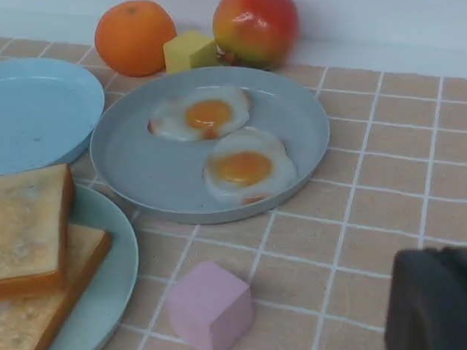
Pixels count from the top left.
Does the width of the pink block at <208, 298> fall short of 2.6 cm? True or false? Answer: False.
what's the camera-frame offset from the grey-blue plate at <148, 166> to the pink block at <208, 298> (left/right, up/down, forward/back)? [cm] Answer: 3.8 cm right, then 6.7 cm down, then 14.7 cm back.
